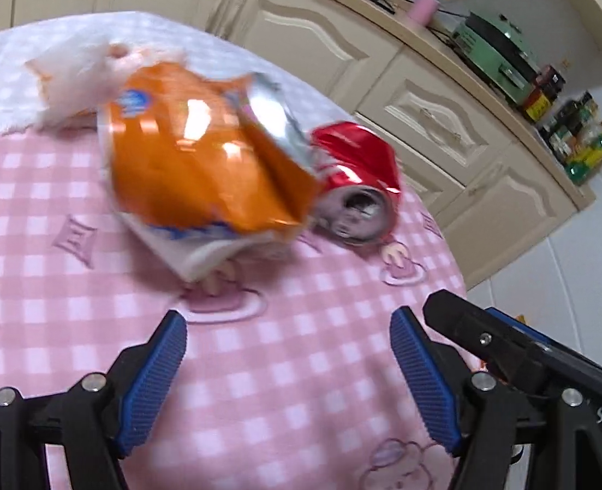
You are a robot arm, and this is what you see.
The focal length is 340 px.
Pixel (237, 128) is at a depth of 138 mm.
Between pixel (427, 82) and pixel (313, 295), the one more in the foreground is pixel (313, 295).
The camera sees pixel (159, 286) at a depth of 162 mm.
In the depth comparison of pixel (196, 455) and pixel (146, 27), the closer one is pixel (196, 455).
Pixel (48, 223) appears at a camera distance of 145 mm.
